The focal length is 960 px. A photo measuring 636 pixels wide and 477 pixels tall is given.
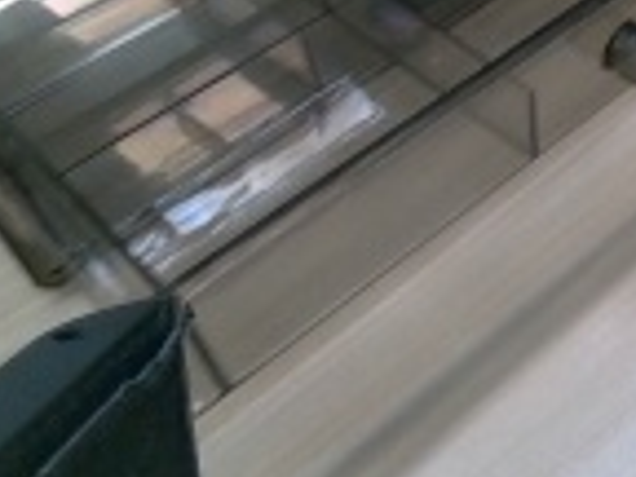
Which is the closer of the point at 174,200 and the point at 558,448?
the point at 558,448

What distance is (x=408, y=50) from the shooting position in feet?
0.853

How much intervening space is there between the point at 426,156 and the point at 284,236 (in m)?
0.029

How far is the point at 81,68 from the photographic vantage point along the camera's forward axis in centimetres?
21.3

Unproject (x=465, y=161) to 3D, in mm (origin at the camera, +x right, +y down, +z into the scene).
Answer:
(27, -14, 170)

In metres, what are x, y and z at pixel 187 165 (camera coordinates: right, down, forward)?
(-0.029, -0.017, 0.241)

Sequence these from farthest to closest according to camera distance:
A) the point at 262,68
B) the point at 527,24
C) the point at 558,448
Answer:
the point at 527,24, the point at 262,68, the point at 558,448

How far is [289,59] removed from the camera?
24.1 cm

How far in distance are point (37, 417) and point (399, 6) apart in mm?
195

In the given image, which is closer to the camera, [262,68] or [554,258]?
[554,258]

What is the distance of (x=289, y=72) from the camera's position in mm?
243

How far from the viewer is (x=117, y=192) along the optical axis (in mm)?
232

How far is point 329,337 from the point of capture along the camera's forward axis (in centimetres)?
20.7

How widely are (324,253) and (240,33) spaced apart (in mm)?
88

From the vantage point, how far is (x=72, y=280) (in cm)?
23.7

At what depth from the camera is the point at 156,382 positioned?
90 millimetres

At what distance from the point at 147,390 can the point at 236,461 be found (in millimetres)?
109
